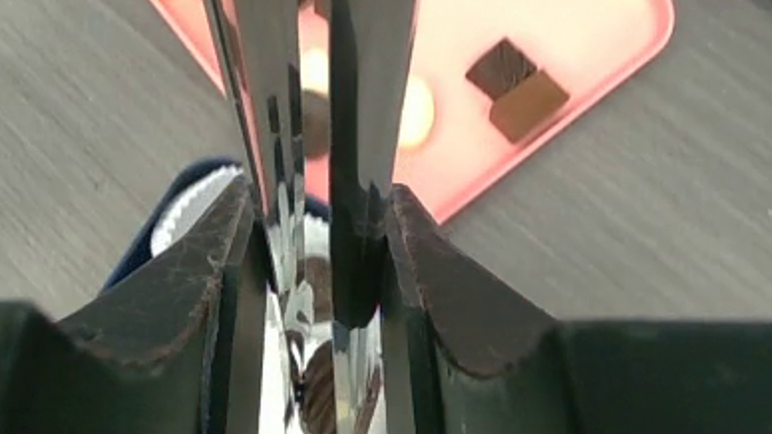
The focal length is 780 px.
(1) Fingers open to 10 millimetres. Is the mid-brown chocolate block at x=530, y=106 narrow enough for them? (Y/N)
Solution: N
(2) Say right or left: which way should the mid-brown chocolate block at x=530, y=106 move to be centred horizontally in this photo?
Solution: Left
